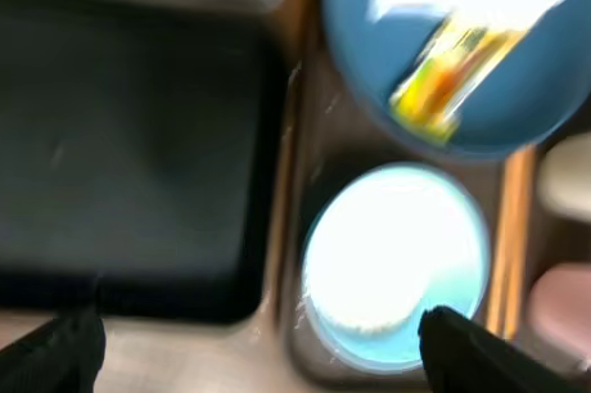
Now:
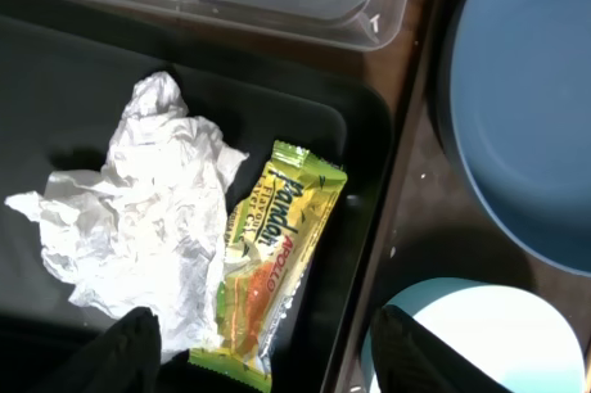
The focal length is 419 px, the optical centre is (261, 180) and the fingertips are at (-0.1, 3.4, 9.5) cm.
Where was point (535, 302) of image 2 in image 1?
[431, 186]
